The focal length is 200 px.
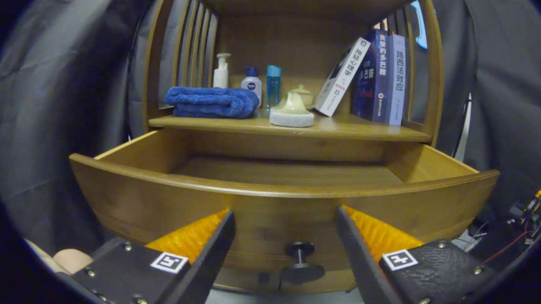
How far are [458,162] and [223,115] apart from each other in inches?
16.07

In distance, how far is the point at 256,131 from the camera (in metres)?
0.31

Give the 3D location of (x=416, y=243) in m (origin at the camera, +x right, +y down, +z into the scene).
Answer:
(0.076, 0.059, 0.076)

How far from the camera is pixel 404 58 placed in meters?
0.34

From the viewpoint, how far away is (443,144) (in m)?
0.72

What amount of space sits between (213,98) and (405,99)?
0.41 m

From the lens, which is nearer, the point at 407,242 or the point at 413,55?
the point at 407,242

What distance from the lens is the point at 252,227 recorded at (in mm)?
156

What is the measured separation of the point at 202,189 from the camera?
149mm

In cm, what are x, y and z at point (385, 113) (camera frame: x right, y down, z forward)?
(27.4, -10.1, 41.8)

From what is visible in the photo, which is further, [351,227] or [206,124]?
[206,124]

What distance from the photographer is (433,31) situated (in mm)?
212

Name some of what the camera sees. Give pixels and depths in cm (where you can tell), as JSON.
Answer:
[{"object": "countertop", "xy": [356, 128]}, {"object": "wooden cabinet", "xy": [290, 47], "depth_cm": 56.8}, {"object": "small dark knob", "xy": [301, 261]}, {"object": "folded blue towel", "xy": [212, 102], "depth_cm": 34.7}, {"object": "pale lidded dish", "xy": [306, 98]}]

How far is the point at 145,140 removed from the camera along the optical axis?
0.933ft

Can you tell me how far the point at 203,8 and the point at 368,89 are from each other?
52.5cm

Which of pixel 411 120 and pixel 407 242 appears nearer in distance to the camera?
pixel 407 242

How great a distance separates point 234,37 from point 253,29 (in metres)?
0.07

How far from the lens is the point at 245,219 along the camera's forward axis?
154 mm
